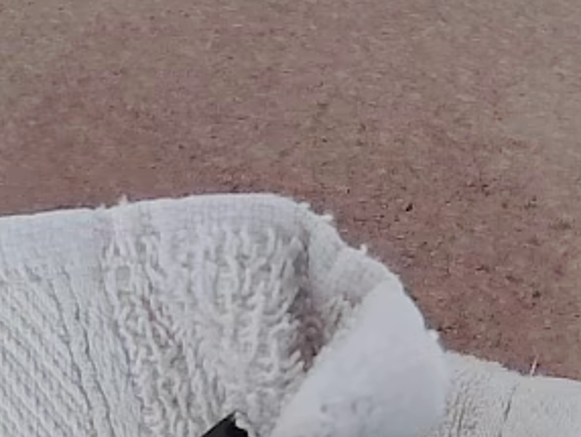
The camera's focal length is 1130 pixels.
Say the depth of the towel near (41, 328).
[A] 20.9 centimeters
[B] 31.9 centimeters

[A] 20.9 centimeters

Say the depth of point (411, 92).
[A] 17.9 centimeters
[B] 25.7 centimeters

[B] 25.7 centimeters

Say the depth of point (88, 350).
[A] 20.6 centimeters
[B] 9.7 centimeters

[A] 20.6 centimeters

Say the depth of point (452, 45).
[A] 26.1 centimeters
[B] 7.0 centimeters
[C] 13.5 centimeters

[A] 26.1 centimeters

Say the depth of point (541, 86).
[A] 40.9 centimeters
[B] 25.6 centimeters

[B] 25.6 centimeters

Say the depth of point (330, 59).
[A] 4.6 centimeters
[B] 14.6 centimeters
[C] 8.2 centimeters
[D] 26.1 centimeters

[D] 26.1 centimeters

